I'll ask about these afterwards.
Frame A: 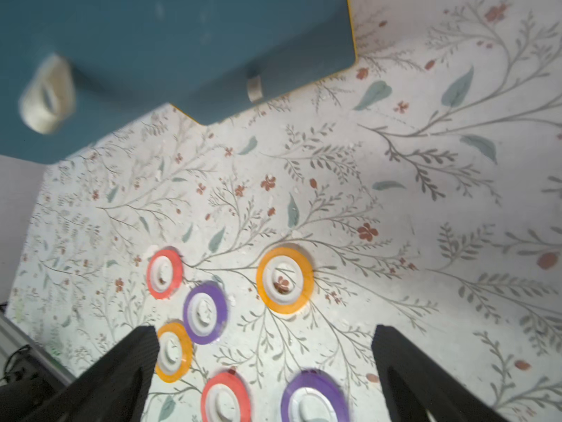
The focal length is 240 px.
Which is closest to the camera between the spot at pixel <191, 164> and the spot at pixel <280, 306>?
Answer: spot at pixel <280, 306>
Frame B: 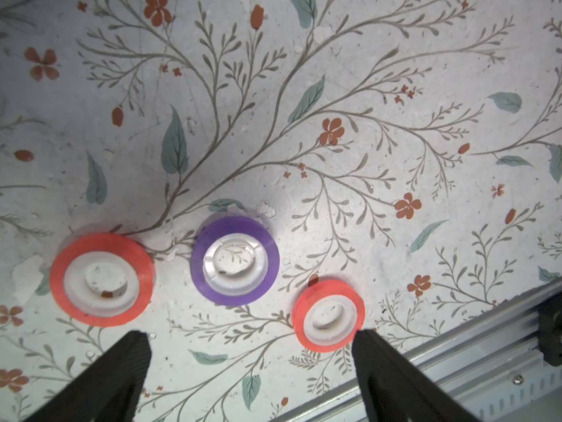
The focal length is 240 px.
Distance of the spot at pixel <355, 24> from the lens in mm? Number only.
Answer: 126
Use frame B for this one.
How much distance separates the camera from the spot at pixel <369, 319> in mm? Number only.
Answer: 186
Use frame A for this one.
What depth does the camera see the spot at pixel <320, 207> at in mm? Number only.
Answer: 222
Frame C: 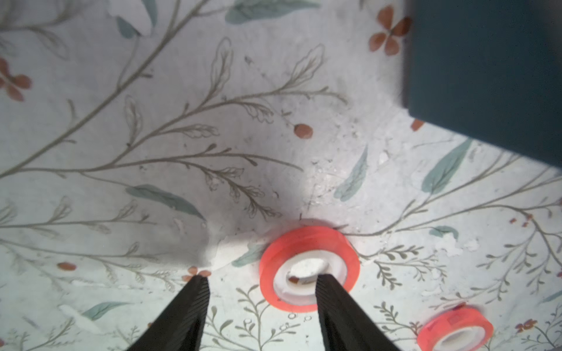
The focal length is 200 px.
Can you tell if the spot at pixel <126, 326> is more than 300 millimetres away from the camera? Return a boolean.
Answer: False
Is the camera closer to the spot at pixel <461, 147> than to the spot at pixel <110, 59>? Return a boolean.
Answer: False
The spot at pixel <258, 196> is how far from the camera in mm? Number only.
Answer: 89
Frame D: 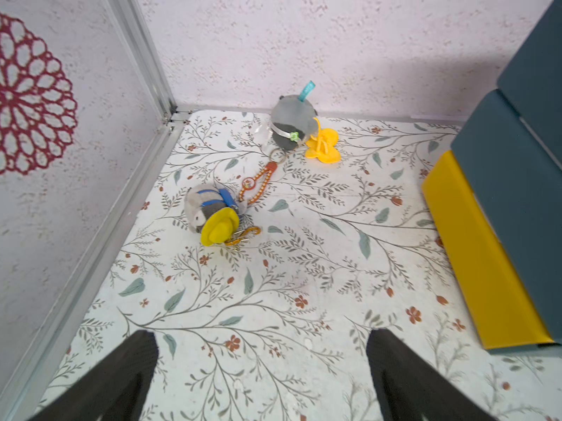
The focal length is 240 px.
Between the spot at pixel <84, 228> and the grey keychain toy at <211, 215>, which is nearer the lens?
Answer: grey keychain toy at <211, 215>
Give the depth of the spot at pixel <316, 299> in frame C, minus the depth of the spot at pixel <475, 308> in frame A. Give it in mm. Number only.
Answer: -69
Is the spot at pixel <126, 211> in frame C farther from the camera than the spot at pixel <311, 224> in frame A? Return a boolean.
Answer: False
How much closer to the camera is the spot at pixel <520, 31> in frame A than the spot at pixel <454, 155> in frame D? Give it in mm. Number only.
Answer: 104
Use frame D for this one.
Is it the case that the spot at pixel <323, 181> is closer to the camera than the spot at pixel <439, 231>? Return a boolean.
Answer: False
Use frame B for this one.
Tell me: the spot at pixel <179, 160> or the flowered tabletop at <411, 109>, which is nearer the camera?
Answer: spot at pixel <179, 160>
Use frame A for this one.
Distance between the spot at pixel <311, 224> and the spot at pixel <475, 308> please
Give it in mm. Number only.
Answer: 124
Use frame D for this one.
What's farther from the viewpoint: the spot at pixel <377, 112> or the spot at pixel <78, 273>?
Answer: spot at pixel <377, 112>
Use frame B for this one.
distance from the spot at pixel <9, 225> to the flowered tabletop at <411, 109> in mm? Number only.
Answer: 230
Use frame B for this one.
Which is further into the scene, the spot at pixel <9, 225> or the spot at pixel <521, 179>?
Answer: spot at pixel <521, 179>
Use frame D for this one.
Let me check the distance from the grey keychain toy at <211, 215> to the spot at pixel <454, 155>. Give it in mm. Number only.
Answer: 298
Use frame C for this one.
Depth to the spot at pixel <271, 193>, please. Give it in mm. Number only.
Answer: 89
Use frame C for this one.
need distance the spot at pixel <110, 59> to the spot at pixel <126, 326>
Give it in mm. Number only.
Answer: 141
